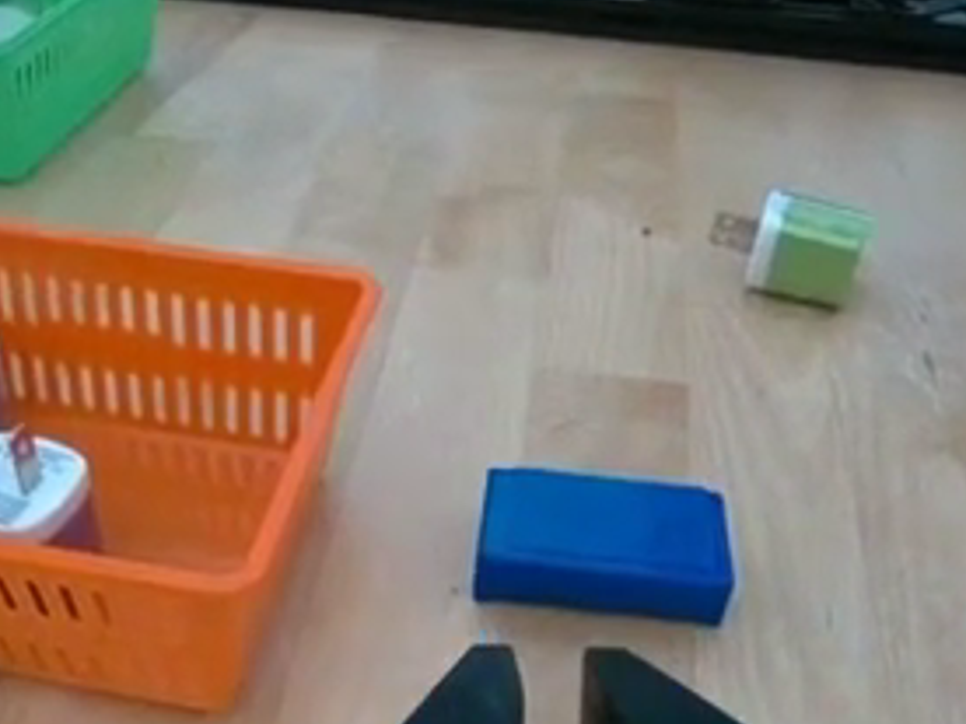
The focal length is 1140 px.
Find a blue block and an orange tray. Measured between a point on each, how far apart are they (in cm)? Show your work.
Blue block: at (596, 543), depth ≈ 27.5 cm
Orange tray: at (176, 348), depth ≈ 30.2 cm
Difference across the image ≈ 11.9 cm
Depth difference = 30.2 - 27.5 = 2.7 cm
Total distance = √(difference across the image² + depth difference²) = √(11.9² + 2.7²) = 12.2 cm
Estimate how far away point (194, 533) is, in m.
0.290
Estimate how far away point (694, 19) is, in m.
0.547
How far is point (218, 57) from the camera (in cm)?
52.0
